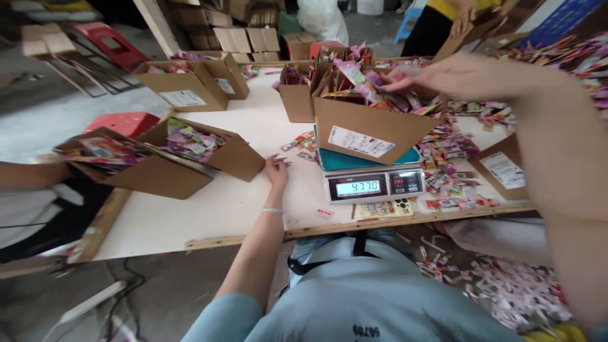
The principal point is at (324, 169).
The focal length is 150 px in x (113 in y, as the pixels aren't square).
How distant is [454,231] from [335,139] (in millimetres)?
1078

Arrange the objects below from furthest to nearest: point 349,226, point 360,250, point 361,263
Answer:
1. point 349,226
2. point 360,250
3. point 361,263

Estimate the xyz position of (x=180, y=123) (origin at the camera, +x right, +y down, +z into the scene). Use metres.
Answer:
(-0.364, -0.155, 0.382)

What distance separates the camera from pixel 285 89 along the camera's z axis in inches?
18.87

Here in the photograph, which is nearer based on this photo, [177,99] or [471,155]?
[471,155]

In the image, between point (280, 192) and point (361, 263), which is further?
point (280, 192)

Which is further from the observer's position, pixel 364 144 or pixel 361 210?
pixel 361 210

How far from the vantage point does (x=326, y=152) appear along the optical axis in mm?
423

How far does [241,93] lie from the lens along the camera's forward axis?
67.9cm

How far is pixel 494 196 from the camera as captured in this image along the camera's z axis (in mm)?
484

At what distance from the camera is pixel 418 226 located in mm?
1106

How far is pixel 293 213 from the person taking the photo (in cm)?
42.7

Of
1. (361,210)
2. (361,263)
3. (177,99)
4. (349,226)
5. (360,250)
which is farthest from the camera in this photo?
(177,99)

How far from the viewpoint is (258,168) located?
46.6 centimetres

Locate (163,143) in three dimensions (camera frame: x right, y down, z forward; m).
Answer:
(-0.408, -0.087, 0.382)

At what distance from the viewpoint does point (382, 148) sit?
31.4cm

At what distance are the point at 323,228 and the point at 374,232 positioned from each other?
16.0 cm

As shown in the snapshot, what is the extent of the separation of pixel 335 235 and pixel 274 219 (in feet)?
0.70

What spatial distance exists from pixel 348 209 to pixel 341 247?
0.409 ft

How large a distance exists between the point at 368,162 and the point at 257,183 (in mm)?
351

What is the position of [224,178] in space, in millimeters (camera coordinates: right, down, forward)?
(-322, 37, 486)

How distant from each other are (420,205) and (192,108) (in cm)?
98.5

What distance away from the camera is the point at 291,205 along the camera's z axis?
0.45m
